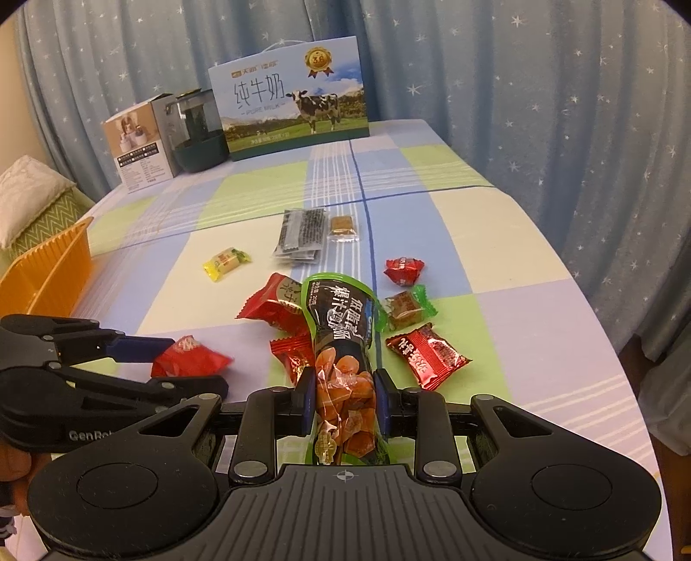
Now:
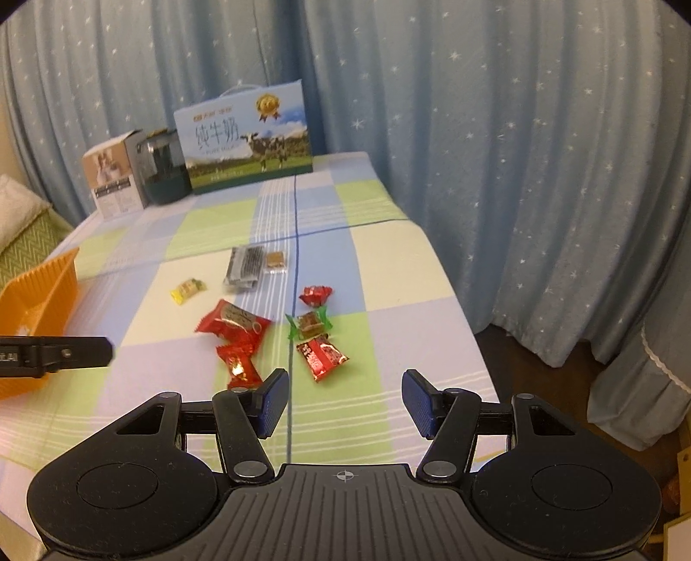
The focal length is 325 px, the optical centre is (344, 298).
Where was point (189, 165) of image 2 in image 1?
[226, 127]
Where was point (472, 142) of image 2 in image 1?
[539, 113]
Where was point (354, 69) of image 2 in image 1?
[409, 31]
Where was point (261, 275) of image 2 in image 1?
[324, 243]
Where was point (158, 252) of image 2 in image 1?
[189, 220]
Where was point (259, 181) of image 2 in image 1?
[307, 145]
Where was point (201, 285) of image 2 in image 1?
[244, 257]
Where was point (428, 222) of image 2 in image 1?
hidden
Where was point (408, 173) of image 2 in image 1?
[470, 145]
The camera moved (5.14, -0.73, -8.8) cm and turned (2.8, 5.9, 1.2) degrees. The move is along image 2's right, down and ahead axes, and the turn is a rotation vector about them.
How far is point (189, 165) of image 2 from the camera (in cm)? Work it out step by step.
In image 1: (226, 127)
Lens distortion: too large to triangulate
Depth ≈ 60.3 cm
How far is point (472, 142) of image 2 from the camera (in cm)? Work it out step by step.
In image 1: (539, 113)
Lens distortion: too large to triangulate
Depth ≈ 70.6 cm
